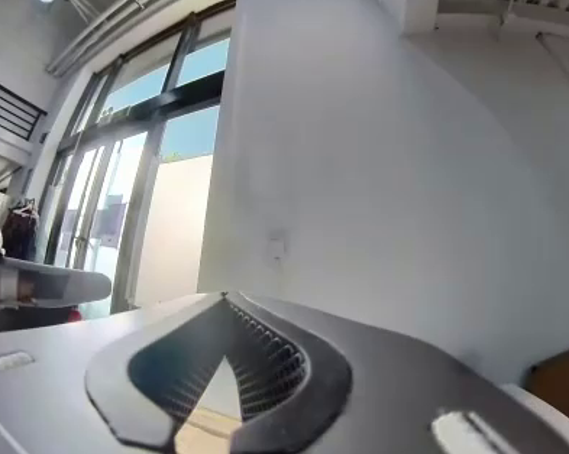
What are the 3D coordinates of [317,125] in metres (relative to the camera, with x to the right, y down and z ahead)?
(0.177, -0.483, 0.996)

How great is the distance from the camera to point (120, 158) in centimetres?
178.7

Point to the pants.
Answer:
(210, 435)

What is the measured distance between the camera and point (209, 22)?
6.658 ft

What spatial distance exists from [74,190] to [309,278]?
296.1 centimetres

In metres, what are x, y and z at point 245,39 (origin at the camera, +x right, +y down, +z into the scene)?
(-0.219, -1.364, 1.227)

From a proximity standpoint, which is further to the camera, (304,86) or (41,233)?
(41,233)

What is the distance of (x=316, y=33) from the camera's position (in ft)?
3.567

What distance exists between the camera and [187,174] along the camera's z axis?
153.5cm

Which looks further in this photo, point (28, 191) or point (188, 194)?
point (28, 191)

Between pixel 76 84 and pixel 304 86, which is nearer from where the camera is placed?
pixel 304 86

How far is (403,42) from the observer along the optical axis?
94.4 centimetres

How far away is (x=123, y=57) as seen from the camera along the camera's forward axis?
2408 mm

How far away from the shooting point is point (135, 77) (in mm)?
2169

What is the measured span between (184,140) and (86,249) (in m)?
1.550

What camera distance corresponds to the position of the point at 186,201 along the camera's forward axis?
1485mm

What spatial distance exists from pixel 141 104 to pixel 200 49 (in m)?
0.980

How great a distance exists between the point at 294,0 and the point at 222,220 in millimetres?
1791
